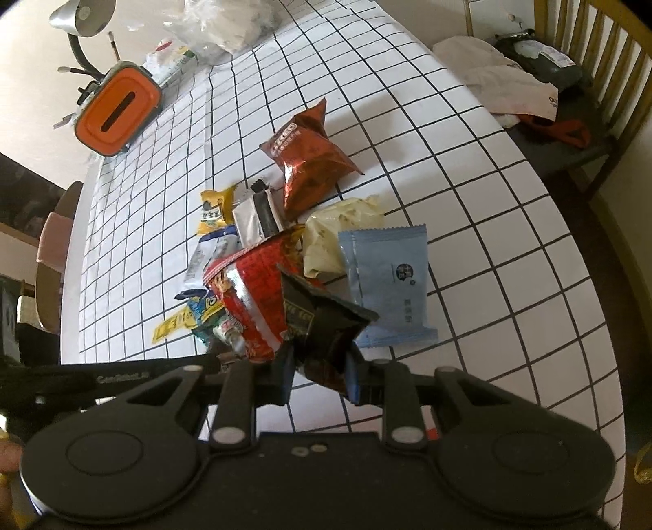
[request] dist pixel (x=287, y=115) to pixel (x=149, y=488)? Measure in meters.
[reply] 0.381
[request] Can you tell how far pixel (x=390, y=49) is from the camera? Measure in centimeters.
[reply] 30.7
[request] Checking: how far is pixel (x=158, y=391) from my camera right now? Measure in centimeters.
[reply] 7.4
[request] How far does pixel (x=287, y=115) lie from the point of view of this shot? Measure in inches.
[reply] 13.2
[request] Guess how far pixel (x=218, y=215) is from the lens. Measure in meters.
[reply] 0.301
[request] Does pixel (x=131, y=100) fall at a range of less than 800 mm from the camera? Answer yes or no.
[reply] yes
